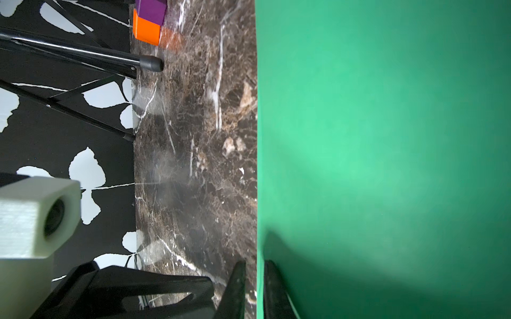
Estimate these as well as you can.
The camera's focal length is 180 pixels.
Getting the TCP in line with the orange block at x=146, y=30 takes 14.4 centimetres left and 13.0 centimetres up.
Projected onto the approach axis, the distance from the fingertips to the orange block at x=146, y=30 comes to 22.6 centimetres.
